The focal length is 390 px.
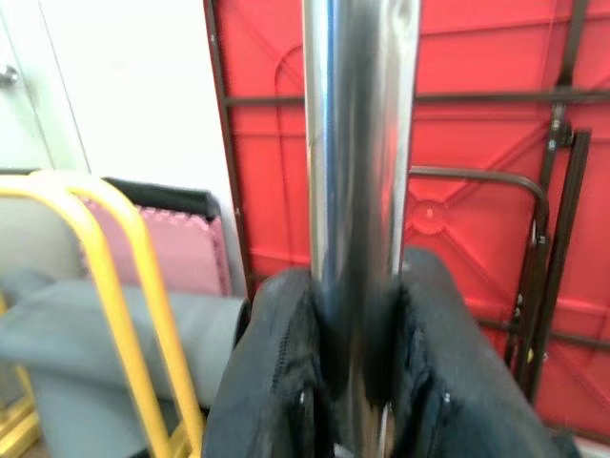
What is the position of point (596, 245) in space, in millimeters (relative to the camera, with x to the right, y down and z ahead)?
(471, 33, 626)

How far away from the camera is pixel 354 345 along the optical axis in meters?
0.077

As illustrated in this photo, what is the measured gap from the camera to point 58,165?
4.014ft

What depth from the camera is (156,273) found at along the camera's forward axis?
2.409 feet

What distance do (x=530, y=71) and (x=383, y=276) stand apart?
0.630 m

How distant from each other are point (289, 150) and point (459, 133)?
32.8 centimetres

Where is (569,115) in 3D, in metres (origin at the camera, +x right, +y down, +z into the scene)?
(0.389, -0.160, 0.569)

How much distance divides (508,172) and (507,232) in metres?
0.107

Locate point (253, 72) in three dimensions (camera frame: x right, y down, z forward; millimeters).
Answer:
(-102, -300, 767)

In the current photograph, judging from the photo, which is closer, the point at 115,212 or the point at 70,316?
the point at 115,212

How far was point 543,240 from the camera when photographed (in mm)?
602

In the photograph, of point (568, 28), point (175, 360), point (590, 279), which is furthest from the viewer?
point (175, 360)

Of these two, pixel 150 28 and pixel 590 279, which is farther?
pixel 150 28

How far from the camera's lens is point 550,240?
60.5 centimetres

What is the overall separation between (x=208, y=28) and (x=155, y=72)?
279mm

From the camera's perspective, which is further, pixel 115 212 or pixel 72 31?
pixel 72 31

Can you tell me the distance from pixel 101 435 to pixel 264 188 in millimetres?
696

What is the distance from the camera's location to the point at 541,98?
570 millimetres

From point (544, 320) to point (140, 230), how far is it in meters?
0.712

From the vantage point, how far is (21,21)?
1.065 m

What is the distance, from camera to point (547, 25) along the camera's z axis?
535mm

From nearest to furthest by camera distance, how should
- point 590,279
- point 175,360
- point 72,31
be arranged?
point 590,279 < point 175,360 < point 72,31

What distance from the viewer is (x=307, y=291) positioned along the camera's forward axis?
3.25 inches
